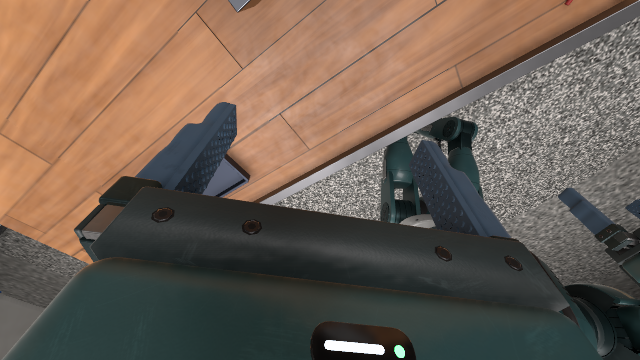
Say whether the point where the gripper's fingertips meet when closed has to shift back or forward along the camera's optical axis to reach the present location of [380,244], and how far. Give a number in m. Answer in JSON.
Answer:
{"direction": "back", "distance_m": 0.087}

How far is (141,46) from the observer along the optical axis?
0.49 metres

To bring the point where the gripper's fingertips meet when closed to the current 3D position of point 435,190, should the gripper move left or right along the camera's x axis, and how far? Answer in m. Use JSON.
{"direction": "right", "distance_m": 0.053}

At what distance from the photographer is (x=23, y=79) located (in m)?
0.54

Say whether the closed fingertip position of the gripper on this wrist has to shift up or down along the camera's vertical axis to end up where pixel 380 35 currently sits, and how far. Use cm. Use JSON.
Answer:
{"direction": "up", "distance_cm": 25.2}

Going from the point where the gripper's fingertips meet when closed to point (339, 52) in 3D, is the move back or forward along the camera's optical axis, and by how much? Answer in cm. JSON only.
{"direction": "forward", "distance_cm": 34.2}

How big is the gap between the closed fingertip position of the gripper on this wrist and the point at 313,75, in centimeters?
42.0

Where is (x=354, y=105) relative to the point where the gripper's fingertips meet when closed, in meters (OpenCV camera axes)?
(0.073, -0.144, 0.411)

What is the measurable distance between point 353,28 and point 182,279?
1.728 ft

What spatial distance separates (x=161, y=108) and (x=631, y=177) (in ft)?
9.37

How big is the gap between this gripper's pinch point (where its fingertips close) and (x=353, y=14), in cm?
41.4

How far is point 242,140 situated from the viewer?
0.62 metres

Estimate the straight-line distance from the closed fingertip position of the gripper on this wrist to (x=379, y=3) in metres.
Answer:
0.42

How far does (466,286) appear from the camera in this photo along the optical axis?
0.06 metres

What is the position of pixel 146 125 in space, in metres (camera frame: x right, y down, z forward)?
(-0.427, -0.134, 0.602)

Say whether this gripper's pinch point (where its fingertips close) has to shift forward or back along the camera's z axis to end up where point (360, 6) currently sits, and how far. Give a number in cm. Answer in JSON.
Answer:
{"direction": "forward", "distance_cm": 29.3}

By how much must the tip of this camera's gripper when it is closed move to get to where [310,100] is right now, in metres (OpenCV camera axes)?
(-0.027, -0.154, 0.405)

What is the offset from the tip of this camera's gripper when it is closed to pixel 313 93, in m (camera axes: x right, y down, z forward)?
(-0.020, -0.166, 0.395)

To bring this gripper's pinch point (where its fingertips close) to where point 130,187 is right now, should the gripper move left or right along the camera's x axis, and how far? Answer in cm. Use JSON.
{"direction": "left", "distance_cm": 6.3}

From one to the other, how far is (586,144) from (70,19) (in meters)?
2.47
